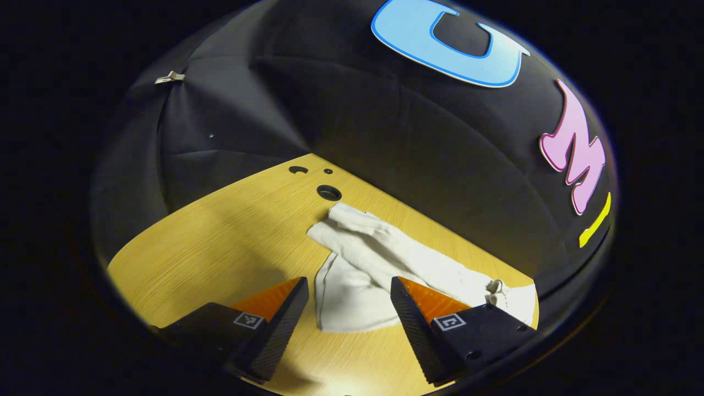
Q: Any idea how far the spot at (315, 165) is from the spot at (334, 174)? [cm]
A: 6.0 centimetres
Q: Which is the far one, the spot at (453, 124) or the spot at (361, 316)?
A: the spot at (453, 124)
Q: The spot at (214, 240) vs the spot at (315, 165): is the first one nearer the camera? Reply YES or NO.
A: YES
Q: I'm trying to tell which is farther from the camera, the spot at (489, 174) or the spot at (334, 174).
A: the spot at (334, 174)
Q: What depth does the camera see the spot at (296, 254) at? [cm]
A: 22.1 centimetres
